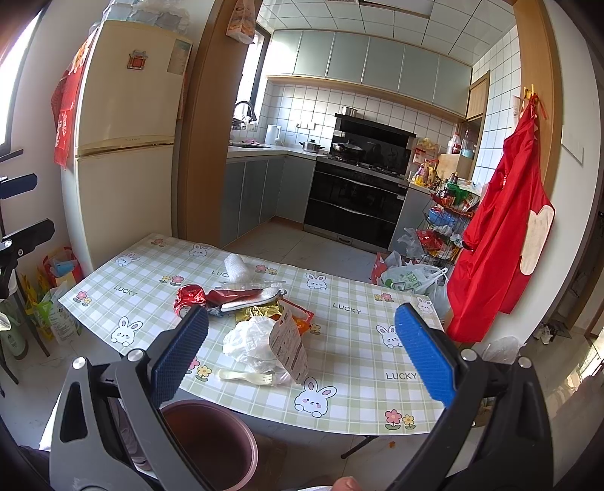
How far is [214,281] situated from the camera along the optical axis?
2.307 ft

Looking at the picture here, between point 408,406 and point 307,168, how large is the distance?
214.2cm

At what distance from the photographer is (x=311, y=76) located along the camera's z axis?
2.05 meters

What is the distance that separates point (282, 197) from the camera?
2.42m

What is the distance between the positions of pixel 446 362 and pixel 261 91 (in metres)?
3.05

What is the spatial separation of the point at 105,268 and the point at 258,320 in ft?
2.03

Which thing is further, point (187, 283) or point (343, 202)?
point (343, 202)

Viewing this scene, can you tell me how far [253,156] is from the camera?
5.409 feet

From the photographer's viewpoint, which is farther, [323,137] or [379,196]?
[323,137]

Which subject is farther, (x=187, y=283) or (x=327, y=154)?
(x=327, y=154)

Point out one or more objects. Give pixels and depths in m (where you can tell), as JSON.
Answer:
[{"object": "printed card pack", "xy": [289, 348], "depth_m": 0.443}, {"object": "crushed red can", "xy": [190, 295], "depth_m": 0.557}, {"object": "pale plastic fork", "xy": [245, 377], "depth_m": 0.419}, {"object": "crumpled white plastic bag", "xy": [251, 342], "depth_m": 0.417}, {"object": "pink bin", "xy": [211, 442]}, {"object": "wire rack", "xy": [445, 219]}]

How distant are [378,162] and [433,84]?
112.4cm

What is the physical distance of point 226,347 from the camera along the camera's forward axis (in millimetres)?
433

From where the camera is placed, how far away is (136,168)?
28.36 inches

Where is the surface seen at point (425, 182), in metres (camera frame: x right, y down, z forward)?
(1.182, -0.569, 1.965)

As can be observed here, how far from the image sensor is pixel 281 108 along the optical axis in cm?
260.0

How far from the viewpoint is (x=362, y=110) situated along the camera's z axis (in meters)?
2.32

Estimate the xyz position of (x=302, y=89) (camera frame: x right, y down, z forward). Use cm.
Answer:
(-0.2, -188.2, 243.2)
